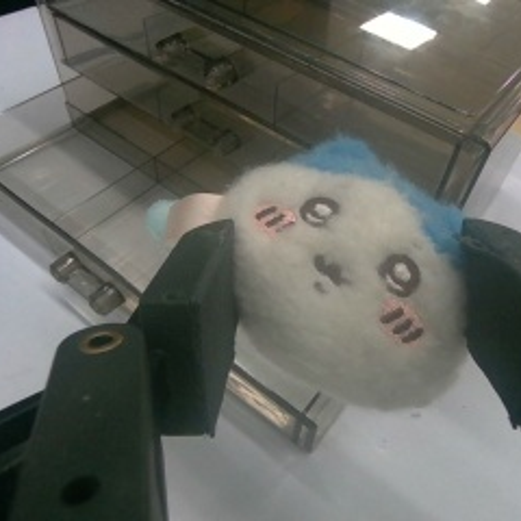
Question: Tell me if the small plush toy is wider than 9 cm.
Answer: No

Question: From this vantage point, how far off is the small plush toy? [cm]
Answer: 8.8

